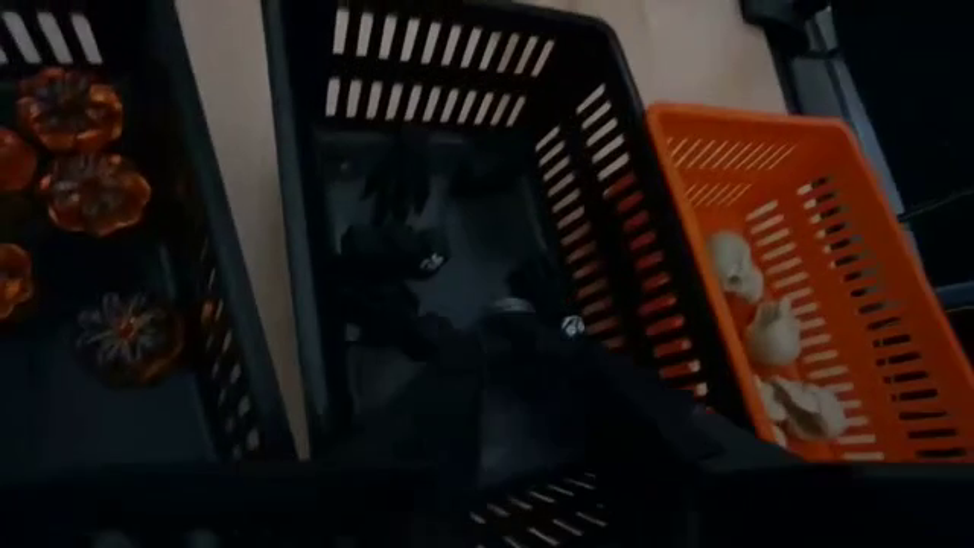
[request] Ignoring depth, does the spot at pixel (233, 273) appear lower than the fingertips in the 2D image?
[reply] no
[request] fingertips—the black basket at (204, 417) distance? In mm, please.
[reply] 90 mm
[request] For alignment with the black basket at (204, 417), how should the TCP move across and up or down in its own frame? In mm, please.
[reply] 86 mm to the left, then 24 mm down
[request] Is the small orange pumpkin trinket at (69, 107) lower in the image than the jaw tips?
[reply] no
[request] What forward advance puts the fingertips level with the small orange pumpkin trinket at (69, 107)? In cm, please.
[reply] 4.9 cm
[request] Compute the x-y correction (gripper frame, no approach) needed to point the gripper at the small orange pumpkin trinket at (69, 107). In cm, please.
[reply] 12.9 cm to the left, then 5.4 cm up
